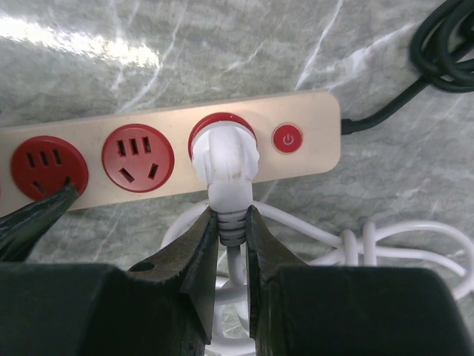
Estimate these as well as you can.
<question>Please work out how wide the red switch is. Report lengths in cm.</question>
<answer>1.6 centimeters.</answer>
<question>Please estimate how far the white plug at x=224, y=159 lies from the red switch at x=288, y=139. Report lengths in cm.</question>
<answer>4.6 centimeters.</answer>
<question>I need to know which of the white plug and the red switch is farther from the camera.</question>
<answer>The red switch.</answer>
